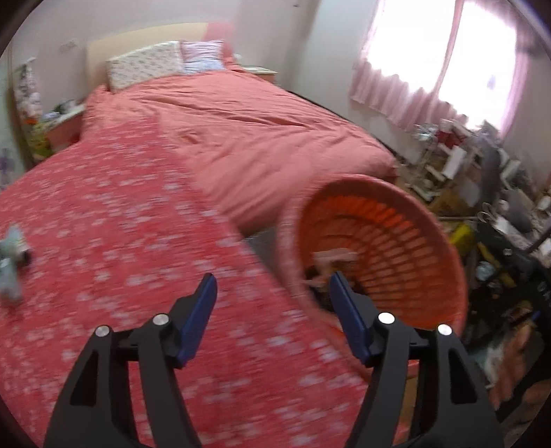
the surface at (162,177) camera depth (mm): 219
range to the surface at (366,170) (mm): 859
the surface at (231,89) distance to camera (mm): 1246
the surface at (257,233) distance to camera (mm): 592
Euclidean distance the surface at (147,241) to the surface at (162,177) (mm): 89
